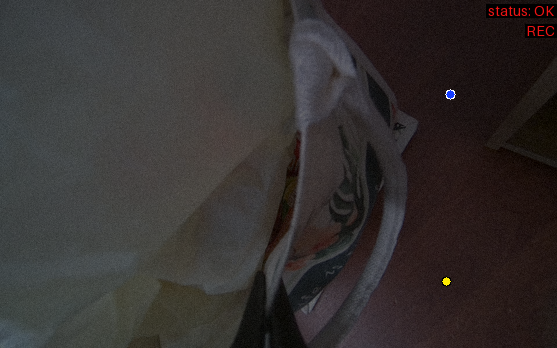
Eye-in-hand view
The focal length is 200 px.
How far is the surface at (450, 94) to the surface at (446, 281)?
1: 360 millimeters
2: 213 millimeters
2: 213 millimeters
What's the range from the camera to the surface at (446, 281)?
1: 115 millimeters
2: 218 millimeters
2: 218 millimeters
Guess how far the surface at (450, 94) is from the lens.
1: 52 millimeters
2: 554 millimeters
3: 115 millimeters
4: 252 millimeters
4: 252 millimeters
